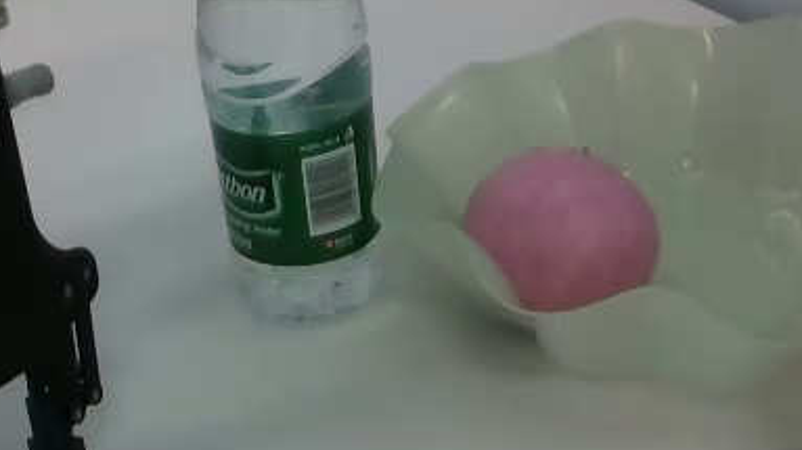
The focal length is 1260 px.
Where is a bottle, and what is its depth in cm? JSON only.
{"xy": [287, 120], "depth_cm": 43.1}
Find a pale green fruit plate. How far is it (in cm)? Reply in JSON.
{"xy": [759, 107], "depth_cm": 50.1}
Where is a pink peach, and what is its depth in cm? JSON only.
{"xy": [566, 231], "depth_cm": 42.0}
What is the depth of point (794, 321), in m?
0.443
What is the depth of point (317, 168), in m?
0.440
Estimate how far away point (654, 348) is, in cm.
39.3
